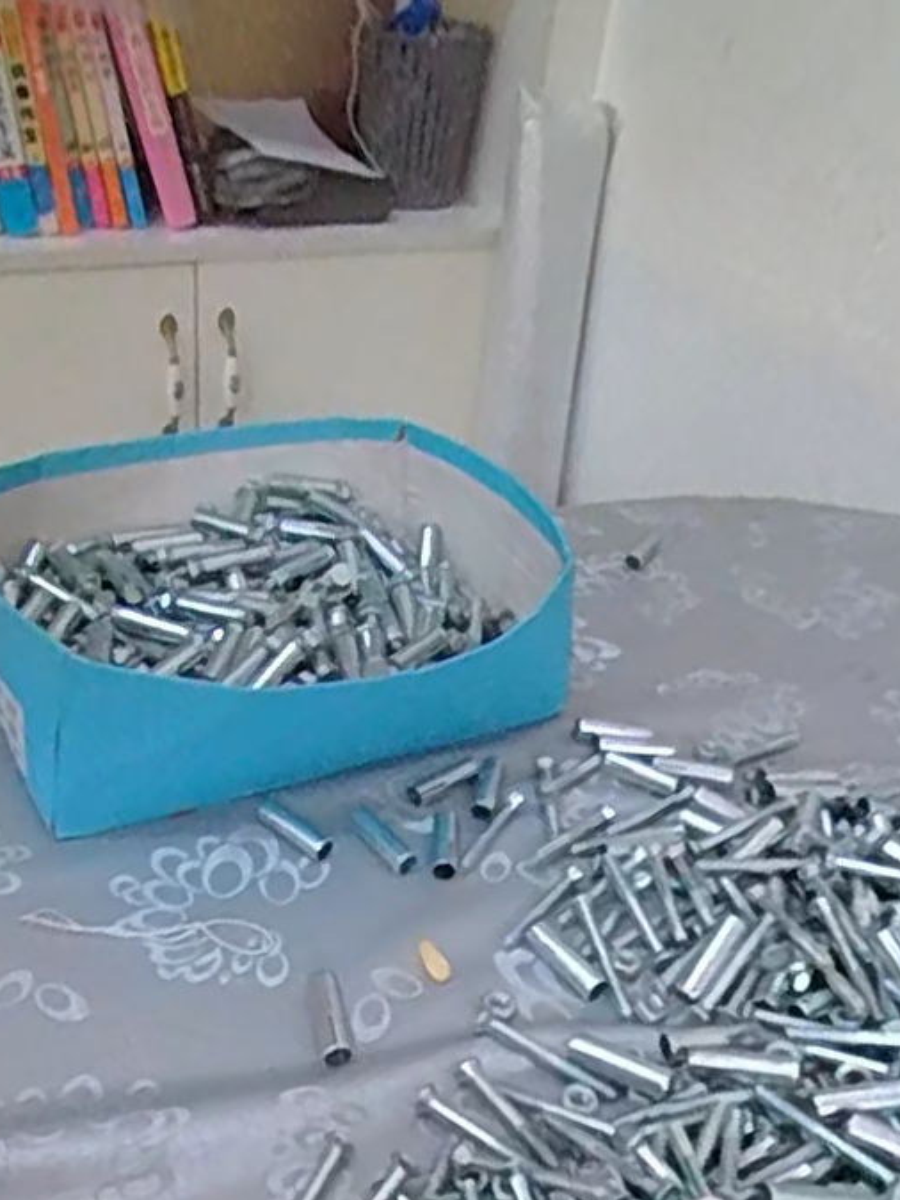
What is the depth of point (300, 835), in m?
0.542
